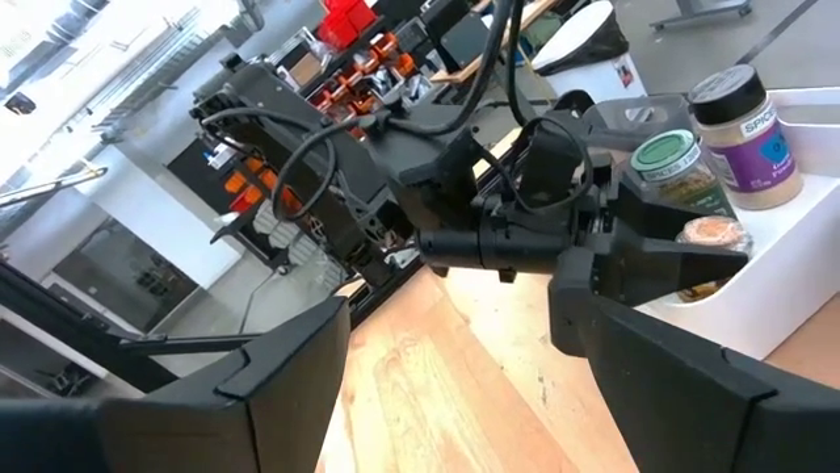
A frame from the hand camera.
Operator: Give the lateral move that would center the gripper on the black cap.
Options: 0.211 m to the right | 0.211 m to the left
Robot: 0.211 m to the right
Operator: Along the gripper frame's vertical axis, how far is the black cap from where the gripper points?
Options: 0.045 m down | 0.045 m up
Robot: 0.045 m up
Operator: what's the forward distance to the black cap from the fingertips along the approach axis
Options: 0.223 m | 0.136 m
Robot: 0.223 m
